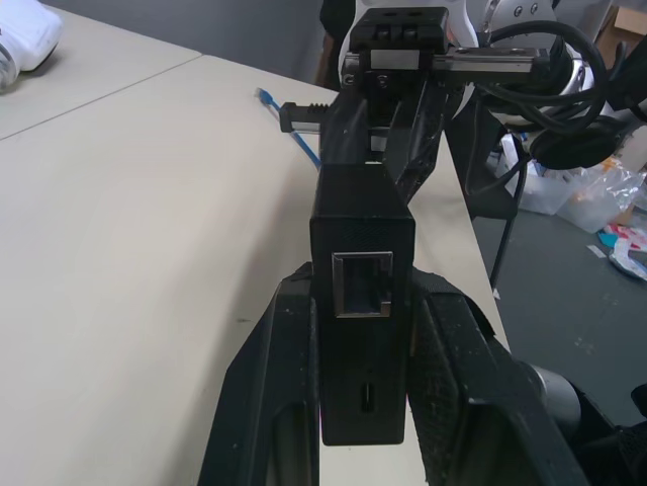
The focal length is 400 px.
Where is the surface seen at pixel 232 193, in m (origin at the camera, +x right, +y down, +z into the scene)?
(-0.072, -0.040, 0.313)

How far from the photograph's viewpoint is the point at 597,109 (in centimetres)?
23.5

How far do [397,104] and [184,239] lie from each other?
0.168 m

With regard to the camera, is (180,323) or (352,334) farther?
(180,323)

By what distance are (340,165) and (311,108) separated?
8.3 centimetres

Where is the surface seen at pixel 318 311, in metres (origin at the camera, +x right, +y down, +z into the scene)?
(-0.001, 0.013, 0.080)

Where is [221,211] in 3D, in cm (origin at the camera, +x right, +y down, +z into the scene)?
(-7.4, -2.5, 29.3)

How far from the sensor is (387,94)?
157mm

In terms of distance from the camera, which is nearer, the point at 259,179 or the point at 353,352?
the point at 353,352

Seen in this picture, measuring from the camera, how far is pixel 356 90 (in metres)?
0.154

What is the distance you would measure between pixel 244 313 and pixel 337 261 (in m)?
0.157

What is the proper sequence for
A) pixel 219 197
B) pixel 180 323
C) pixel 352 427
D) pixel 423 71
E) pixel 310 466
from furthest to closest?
pixel 219 197 > pixel 180 323 > pixel 423 71 > pixel 352 427 > pixel 310 466

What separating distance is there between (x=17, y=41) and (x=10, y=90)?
0.156 feet

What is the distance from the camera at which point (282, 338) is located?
0.068 m

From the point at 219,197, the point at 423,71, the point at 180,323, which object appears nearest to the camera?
the point at 423,71

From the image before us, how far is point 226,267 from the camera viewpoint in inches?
9.78

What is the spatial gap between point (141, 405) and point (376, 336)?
136 mm

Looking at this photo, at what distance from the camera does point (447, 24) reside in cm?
16.2

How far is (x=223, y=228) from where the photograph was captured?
0.278 metres

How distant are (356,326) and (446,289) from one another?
0.019 m

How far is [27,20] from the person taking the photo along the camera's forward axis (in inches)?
13.80

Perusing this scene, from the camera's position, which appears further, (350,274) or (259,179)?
(259,179)

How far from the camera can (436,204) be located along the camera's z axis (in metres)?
0.392
